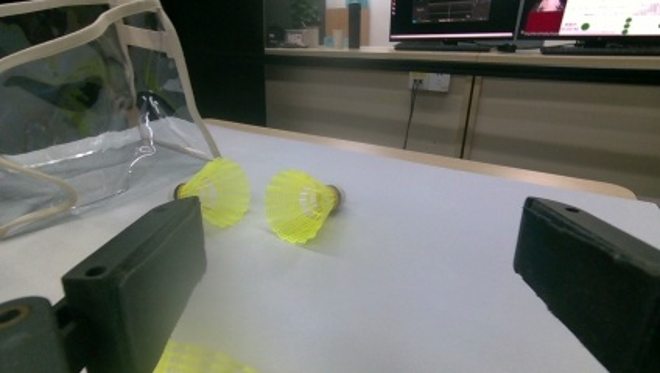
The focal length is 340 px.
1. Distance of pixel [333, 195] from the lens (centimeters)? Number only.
32.7
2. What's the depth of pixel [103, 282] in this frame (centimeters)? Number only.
5.6
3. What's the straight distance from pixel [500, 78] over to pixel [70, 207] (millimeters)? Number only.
1451
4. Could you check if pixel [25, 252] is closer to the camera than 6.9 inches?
No
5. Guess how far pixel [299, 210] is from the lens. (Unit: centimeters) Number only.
32.6
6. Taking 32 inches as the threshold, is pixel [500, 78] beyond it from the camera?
Yes
